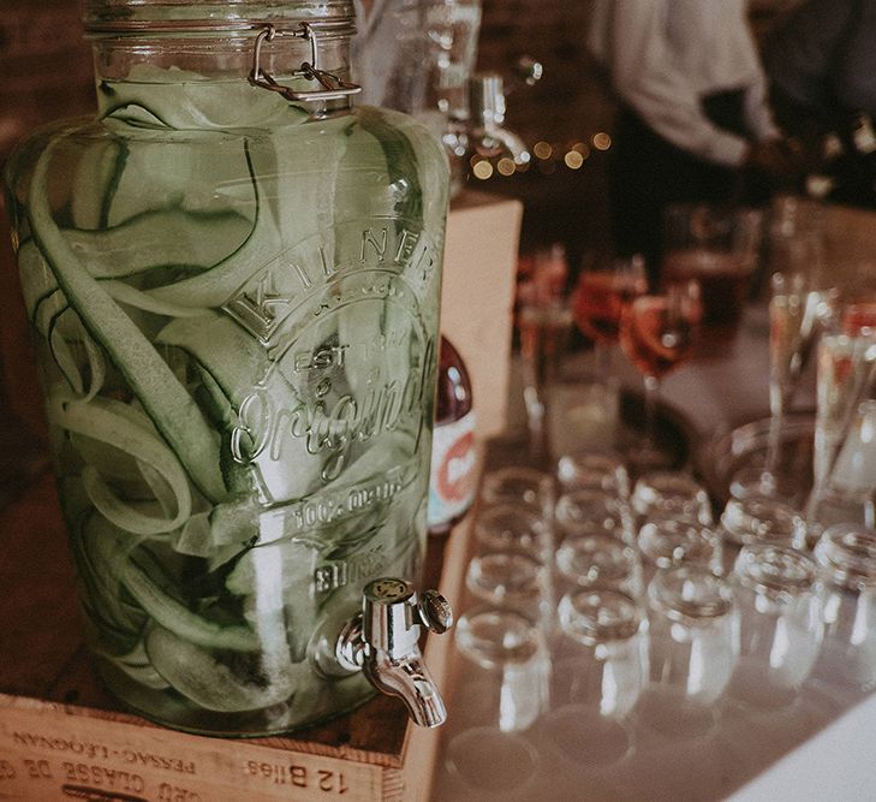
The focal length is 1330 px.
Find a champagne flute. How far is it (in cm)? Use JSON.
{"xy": [786, 370], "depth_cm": 116.5}
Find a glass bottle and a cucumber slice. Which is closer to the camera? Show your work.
Glass bottle: pixel (451, 444), depth ~ 96.0 cm
Cucumber slice: pixel (127, 348), depth ~ 72.1 cm
Compare the depths: 72.1 < 96.0
Closer: cucumber slice
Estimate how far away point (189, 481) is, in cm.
73.9
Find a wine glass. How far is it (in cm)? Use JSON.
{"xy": [659, 350], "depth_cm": 124.8}
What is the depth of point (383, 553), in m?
0.80
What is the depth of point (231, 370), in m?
0.72
